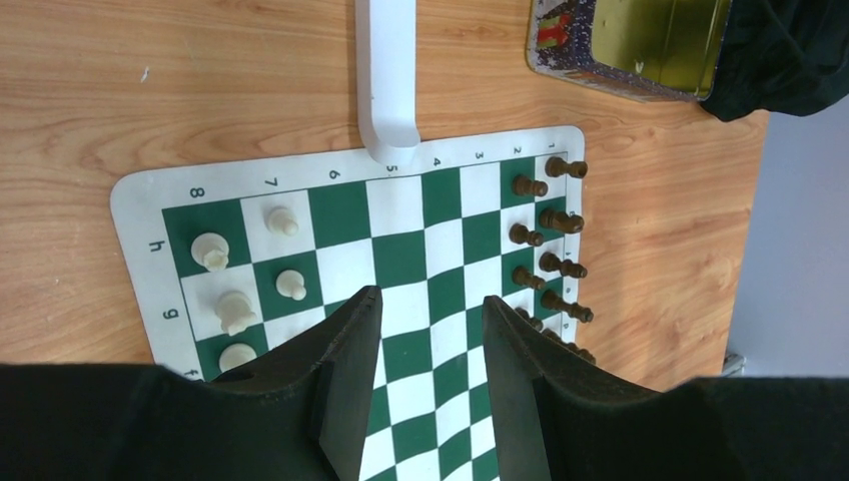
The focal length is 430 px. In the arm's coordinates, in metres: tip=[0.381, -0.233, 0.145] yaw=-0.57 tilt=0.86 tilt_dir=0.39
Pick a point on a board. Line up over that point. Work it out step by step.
Board: at (404, 225)
Spot straight below the gripper: (309, 236)
Offset right in the image ≈ 0.064 m
Offset up in the image ≈ 0.002 m
Image right, in the arm's axes = (cos(yaw), sin(yaw)) = (cos(-0.57), sin(-0.57)) = (0.842, -0.540)
Image up, in the arm's axes = (-sin(yaw), cos(yaw)) = (0.540, 0.842)
Move = offset right × image right + offset up × image up = 0.064 × (0.842, -0.540) + 0.002 × (0.540, 0.842) = (0.055, -0.033) m
Target = tip + move = (0.381, -0.233) + (0.055, -0.033) = (0.436, -0.266) m
Length of the move = √(0.055² + (-0.033)²) = 0.064 m
Lined up already (within 0.02 m)? 0.064 ≥ 0.02, so no
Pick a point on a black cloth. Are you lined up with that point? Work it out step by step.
Black cloth: at (782, 69)
Spot straight below the gripper: (309, 236)
Offset right in the image ≈ 0.420 m
Offset up in the image ≈ 0.132 m
Image right, in the arm's axes = (cos(yaw), sin(yaw)) = (cos(-0.57), sin(-0.57)) = (0.842, -0.540)
Image up, in the arm's axes = (-sin(yaw), cos(yaw)) = (0.540, 0.842)
Move = offset right × image right + offset up × image up = 0.420 × (0.842, -0.540) + 0.132 × (0.540, 0.842) = (0.425, -0.116) m
Target = tip + move = (0.381, -0.233) + (0.425, -0.116) = (0.806, -0.349) m
Length of the move = √(0.425² + (-0.116)²) = 0.441 m
Lined up (within 0.02 m)? 0.441 ≥ 0.02, so no
